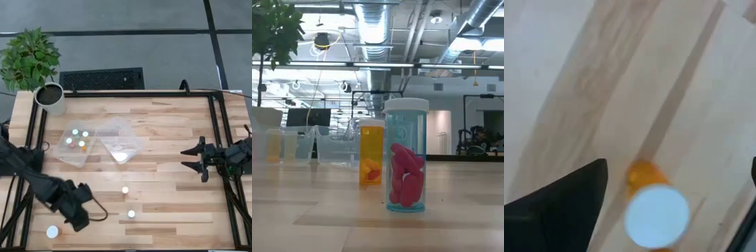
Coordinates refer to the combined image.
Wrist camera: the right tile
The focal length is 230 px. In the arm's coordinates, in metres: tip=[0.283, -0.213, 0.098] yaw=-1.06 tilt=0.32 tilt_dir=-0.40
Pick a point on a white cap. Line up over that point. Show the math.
White cap: at (656, 214)
Spot straight below the gripper: (641, 132)
Offset right in the image ≈ -0.002 m
Offset up in the image ≈ -0.046 m
Image right, in the arm's axes = (cos(yaw), sin(yaw)) = (cos(-1.06), sin(-1.06)) = (0.489, -0.872)
Image up, in the arm's axes = (-sin(yaw), cos(yaw)) = (0.872, 0.489)
Move = offset right × image right + offset up × image up = -0.002 × (0.489, -0.872) + (-0.046) × (0.872, 0.489) = (-0.041, -0.021) m
Target = tip + move = (0.283, -0.213) + (-0.041, -0.021) = (0.242, -0.234) m
Length of the move = √((-0.041)² + (-0.021)²) = 0.046 m
Lined up to begin with (within 0.02 m)? 0.046 ≥ 0.02, so no
